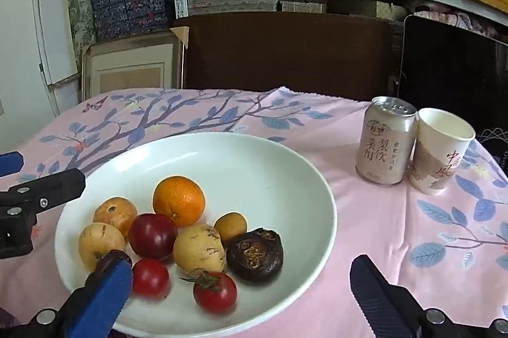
**Question:** Placing cropped thumbnails of the red tomato at 151,278 and the paper cup side by side in their original left-to-right order, which would be at the left end, the red tomato at 151,278 or the paper cup?
**Answer:** the red tomato

**Question:** For a narrow frame that holds only half the photo, left or right, which half should go in so the paper cup is included?
**Answer:** right

**Question:** Moving the red tomato at 151,278 which way, right or left, would make it less off-centre in the picture?
**Answer:** right

**Question:** If the photo were a map with north at the top, would the paper cup be north of the red tomato at 151,278?
**Answer:** yes

